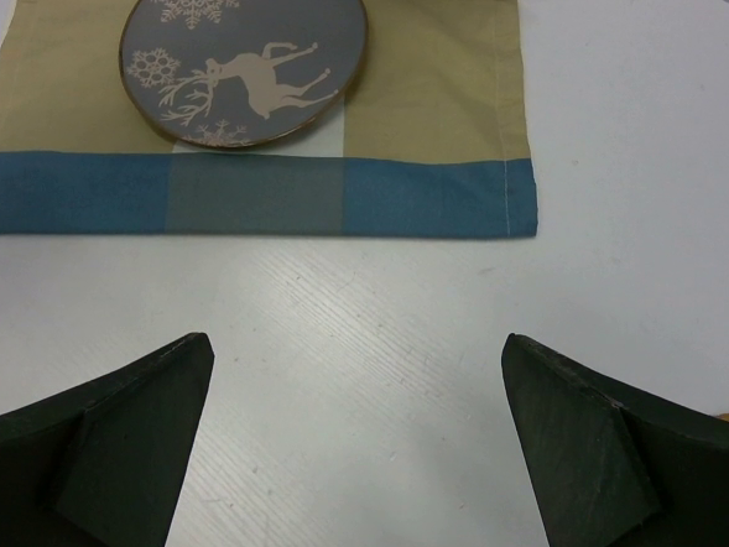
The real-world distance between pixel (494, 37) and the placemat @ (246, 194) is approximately 0.252 m.
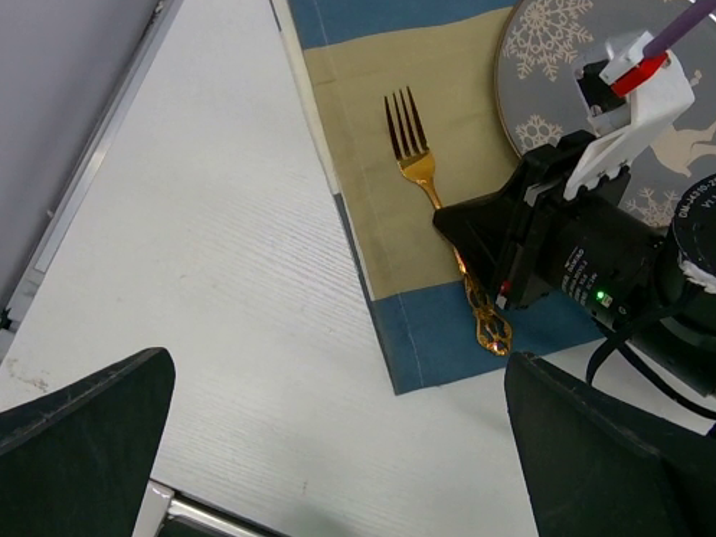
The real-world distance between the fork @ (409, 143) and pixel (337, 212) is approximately 0.073 m.
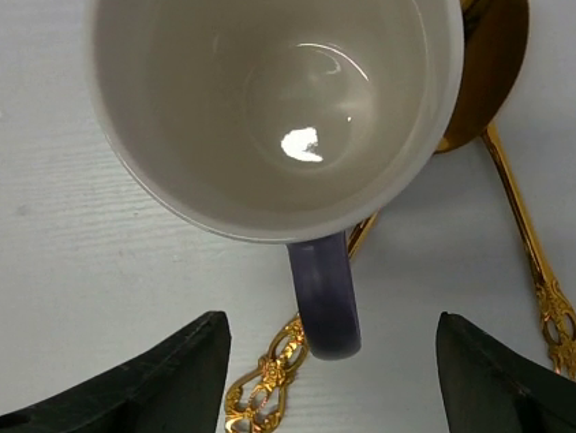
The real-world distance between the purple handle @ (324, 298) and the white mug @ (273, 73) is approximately 0.110 m.
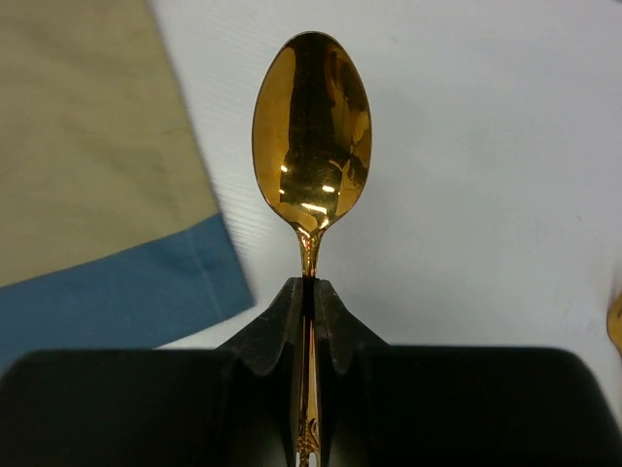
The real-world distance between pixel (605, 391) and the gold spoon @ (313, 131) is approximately 0.274 m.
